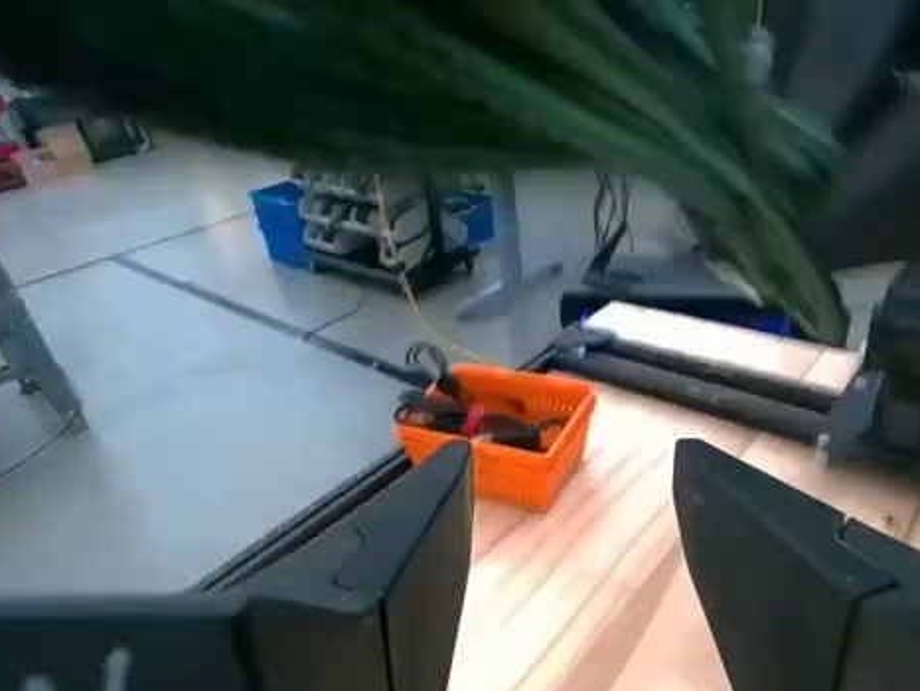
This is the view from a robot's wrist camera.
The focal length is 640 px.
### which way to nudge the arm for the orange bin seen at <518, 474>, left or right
left

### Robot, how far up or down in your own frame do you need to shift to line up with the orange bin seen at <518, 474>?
down: 210 millimeters

